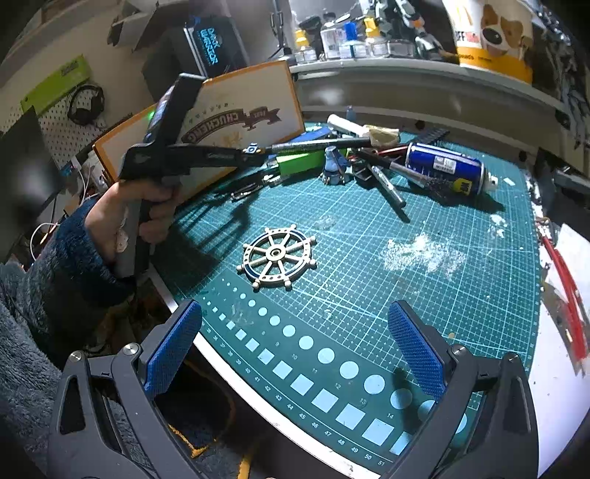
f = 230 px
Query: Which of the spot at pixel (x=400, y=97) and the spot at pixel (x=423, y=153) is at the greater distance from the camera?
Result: The spot at pixel (x=400, y=97)
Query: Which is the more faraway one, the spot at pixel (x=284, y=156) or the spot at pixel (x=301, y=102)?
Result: The spot at pixel (x=301, y=102)
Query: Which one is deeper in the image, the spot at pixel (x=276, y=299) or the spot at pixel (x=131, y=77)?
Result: The spot at pixel (x=131, y=77)
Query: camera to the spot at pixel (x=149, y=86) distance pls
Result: 0.679 m
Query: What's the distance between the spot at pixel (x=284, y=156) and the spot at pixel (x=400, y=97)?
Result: 0.303 m
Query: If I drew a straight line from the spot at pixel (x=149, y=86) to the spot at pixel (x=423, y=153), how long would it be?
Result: 1.066 m
